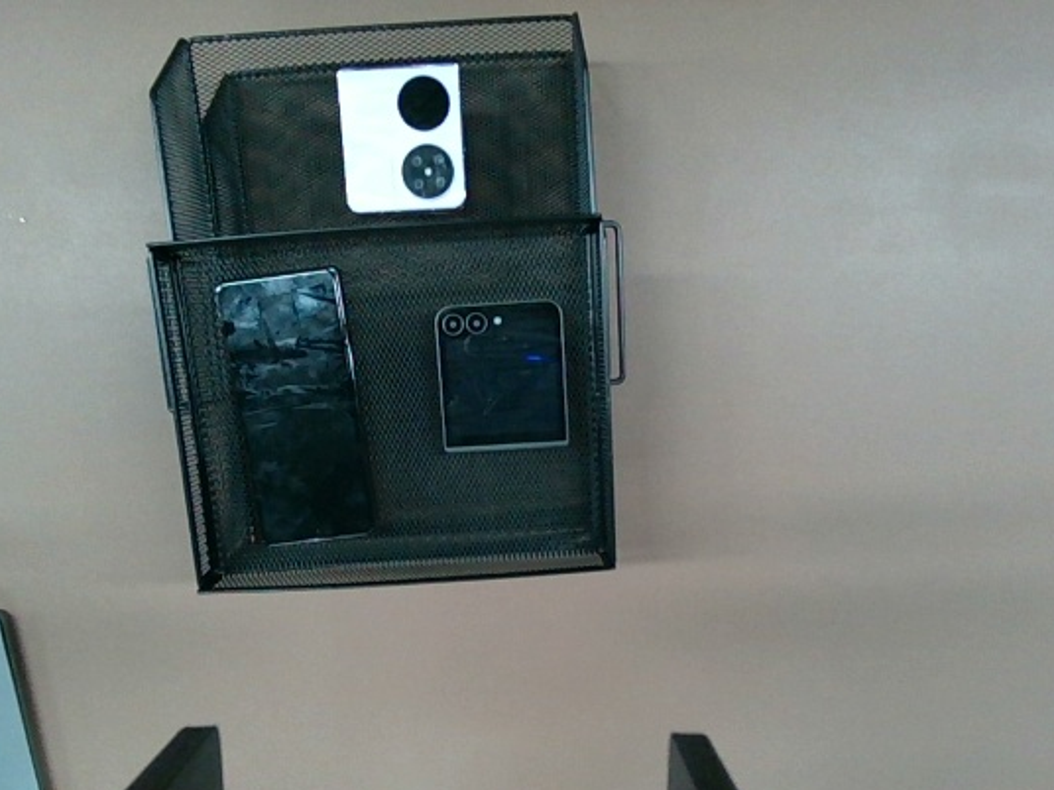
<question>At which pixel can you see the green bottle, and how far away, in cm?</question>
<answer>This image doesn't seem to have a green bottle in it.</answer>
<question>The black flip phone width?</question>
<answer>7.0 centimeters.</answer>
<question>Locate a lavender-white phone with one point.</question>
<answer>(x=406, y=138)</answer>
